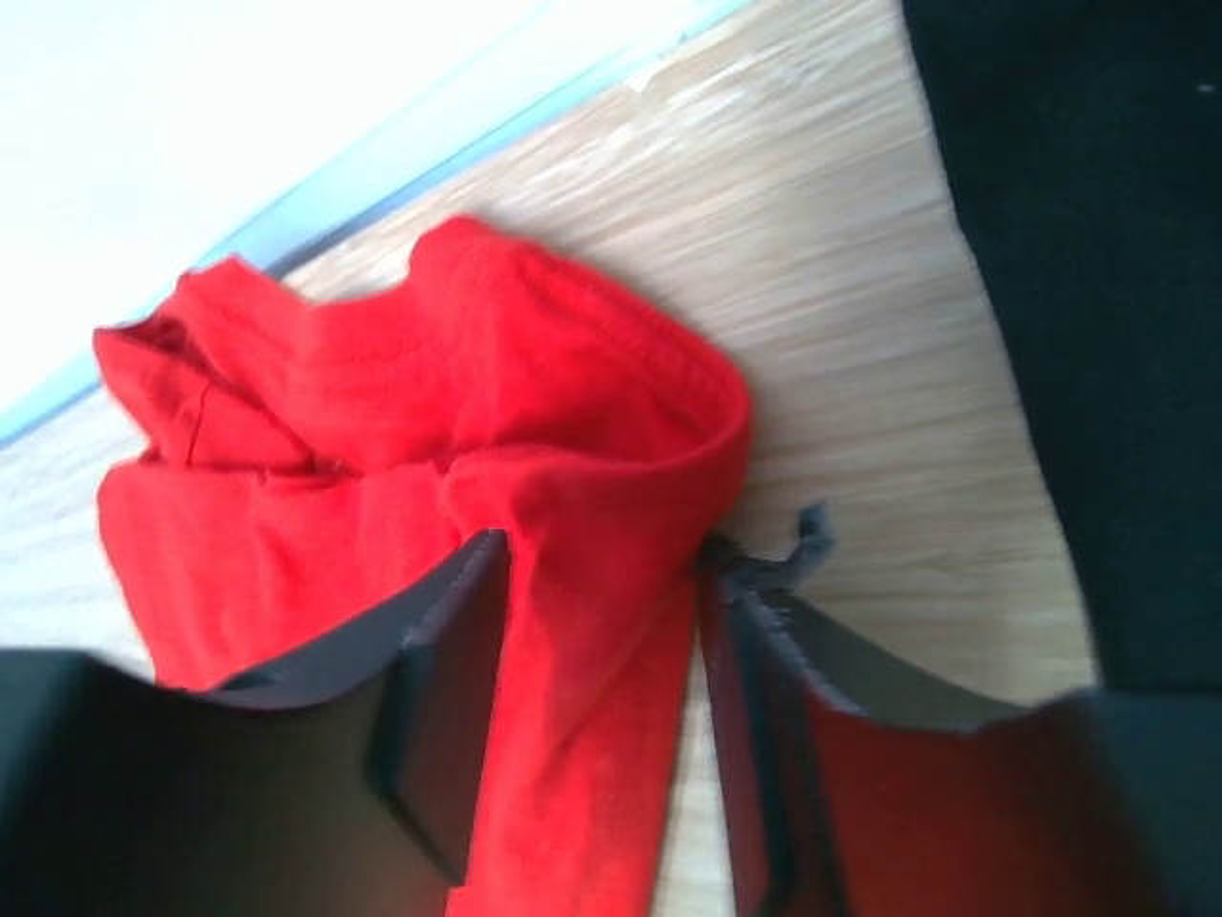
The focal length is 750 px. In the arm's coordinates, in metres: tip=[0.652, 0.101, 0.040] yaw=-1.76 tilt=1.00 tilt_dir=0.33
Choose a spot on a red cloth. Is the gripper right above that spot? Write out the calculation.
Red cloth: at (506, 392)
Spot straight below the gripper: (599, 547)
Error right in the picture ≈ -0.021 m
Error up in the picture ≈ 0.031 m
Picture right, in the arm's axes = (cos(yaw), sin(yaw)) = (cos(-1.76), sin(-1.76)) = (-0.188, -0.982)
Picture up, in the arm's axes = (-sin(yaw), cos(yaw)) = (0.982, -0.188)
Move = error right × picture right + error up × picture up = -0.021 × (-0.188, -0.982) + 0.031 × (0.982, -0.188) = (0.034, 0.015) m
New position = tip + move = (0.652, 0.101) + (0.034, 0.015) = (0.686, 0.116) m
Distance to move = √(0.034² + 0.015²) = 0.037 m
Lined up (within 0.02 m)? 0.037 ≥ 0.02, so no
